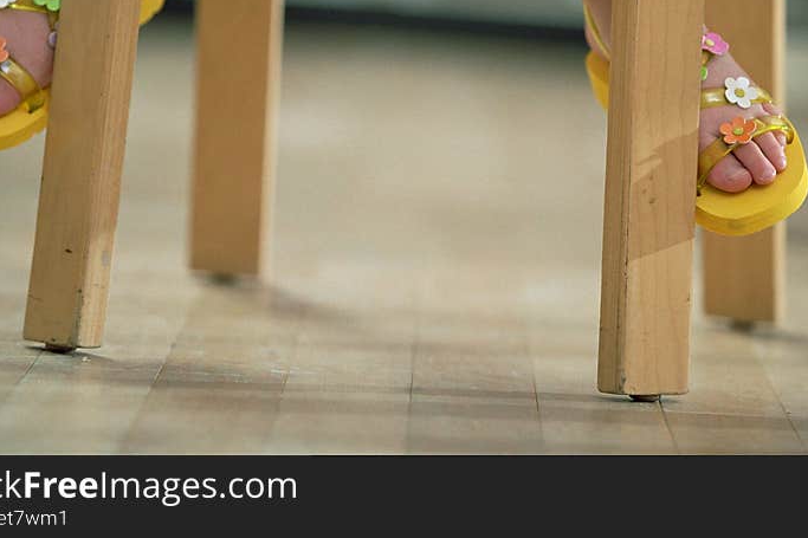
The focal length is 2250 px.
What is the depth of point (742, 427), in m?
1.355
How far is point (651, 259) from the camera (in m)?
1.362
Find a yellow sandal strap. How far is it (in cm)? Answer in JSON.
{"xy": [0, 69], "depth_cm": 140.5}
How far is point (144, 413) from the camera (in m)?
1.309
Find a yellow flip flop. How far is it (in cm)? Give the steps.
Location: (732, 135)
Opposite edges: (588, 12), (789, 215)
Size in pixels = √((789 - 588)² + (215 - 12)²) = 286 px
True size ≈ 17.7 cm
Depth = focal length × true size / size in pixels = 2250 × 17.7 / 286 = 139.2 cm
